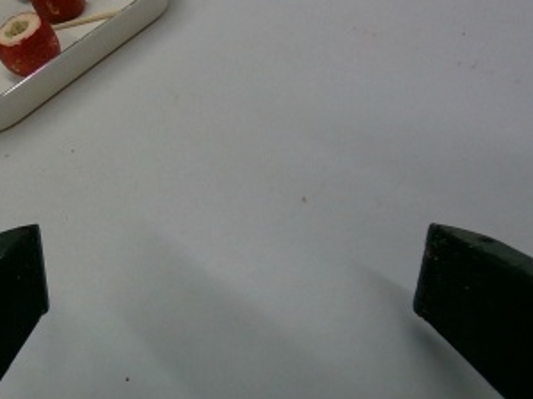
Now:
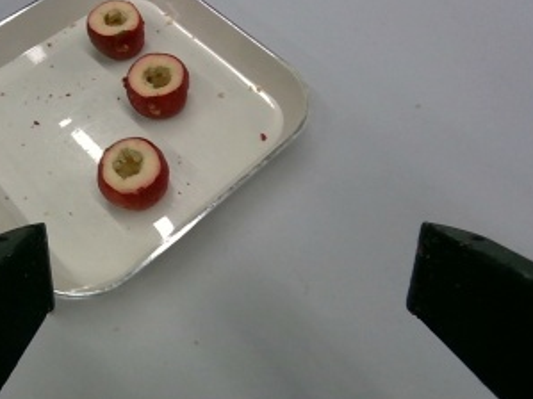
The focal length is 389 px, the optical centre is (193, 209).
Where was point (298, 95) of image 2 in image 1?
out of view
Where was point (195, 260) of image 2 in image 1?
[80, 100]
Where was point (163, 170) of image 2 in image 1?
[43, 26]
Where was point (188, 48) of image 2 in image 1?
out of view
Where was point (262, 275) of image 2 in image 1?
[137, 96]
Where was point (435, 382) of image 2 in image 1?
[295, 135]
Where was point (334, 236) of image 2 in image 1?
[203, 59]
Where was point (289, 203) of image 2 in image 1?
[166, 48]
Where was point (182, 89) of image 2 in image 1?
out of view
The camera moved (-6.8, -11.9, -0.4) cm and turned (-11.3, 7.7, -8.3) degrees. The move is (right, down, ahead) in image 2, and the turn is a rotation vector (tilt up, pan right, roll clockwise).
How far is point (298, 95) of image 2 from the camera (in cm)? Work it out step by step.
In image 1: out of view, so can't triangulate
Depth by eye ~ 18.1 cm
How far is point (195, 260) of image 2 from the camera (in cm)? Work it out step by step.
In image 1: (80, 100)
Lens distortion: small
With the camera's turn undone = (80, 100) rotated by (11.3, -7.7, 8.3) degrees = (34, -19)
Shift in y = -19 - 260 = -279 px
Pixels from centre = -19 - 209 = -228 px
Depth = (focal length * move down - pixels from centre * move ahead) / shift = (389 * (-11.9) - (-228) * (-0.4)) / (-279) = (-4629.1 - 91.2) / (-279) = -4720.3 / (-279) = 16.9 cm
